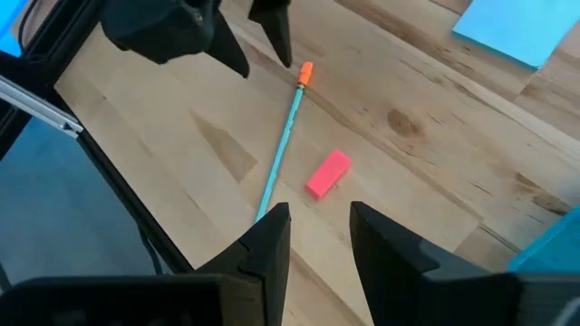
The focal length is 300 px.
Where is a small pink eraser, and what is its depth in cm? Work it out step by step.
Pixel: (335, 166)
Edge pixels: (311, 194), (344, 155)
Apparent size = sqrt((344 - 311)^2 + (194 - 155)^2) = 51 px
Physical size: about 4.9 cm
Depth = focal length * physical size / apparent size = 300 * 4.9 / 51 = 28.8 cm
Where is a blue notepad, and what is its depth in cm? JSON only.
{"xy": [522, 27], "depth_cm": 24.2}
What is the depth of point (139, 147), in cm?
36.8
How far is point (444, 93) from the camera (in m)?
0.258
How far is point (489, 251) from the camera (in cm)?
22.8
